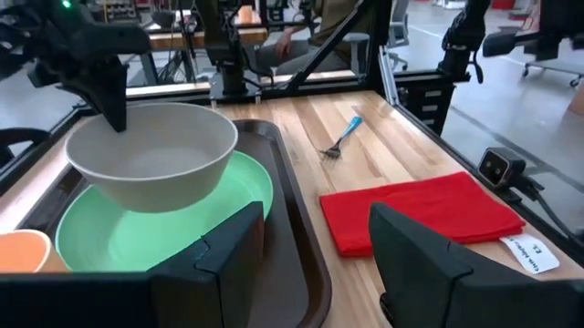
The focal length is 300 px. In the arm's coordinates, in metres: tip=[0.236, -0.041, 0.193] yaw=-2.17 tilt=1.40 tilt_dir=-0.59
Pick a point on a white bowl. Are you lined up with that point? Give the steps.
White bowl: pixel (151, 155)
Where the gripper would land if it went straight down: below the picture
Offset right in the picture ≈ -0.195 m
Offset up in the picture ≈ 0.242 m
Picture right, in the arm's axes = (cos(yaw), sin(yaw)) = (cos(-2.17), sin(-2.17)) = (-0.564, -0.826)
Picture up, in the arm's axes = (-sin(yaw), cos(yaw)) = (0.826, -0.564)
Move = offset right × picture right + offset up × picture up = -0.195 × (-0.564, -0.826) + 0.242 × (0.826, -0.564) = (0.310, 0.025) m
Goal = tip + move = (0.236, -0.041) + (0.310, 0.025) = (0.546, -0.016) m
Distance to move = √(0.310² + 0.025²) = 0.311 m
Lined up (within 0.02 m)? 0.311 ≥ 0.02, so no
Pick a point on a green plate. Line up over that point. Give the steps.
Green plate: pixel (138, 239)
Where the gripper would land if it went straight down: below the picture
Offset right in the picture ≈ -0.215 m
Offset up in the picture ≈ 0.189 m
Picture right, in the arm's axes = (cos(yaw), sin(yaw)) = (cos(-2.17), sin(-2.17)) = (-0.564, -0.826)
Picture up, in the arm's axes = (-sin(yaw), cos(yaw)) = (0.826, -0.564)
Move = offset right × picture right + offset up × picture up = -0.215 × (-0.564, -0.826) + 0.189 × (0.826, -0.564) = (0.277, 0.071) m
Goal = tip + move = (0.236, -0.041) + (0.277, 0.071) = (0.513, 0.030) m
Distance to move = √(0.277² + 0.071²) = 0.286 m
Lined up before the move (within 0.02 m)? 0.286 ≥ 0.02, so no
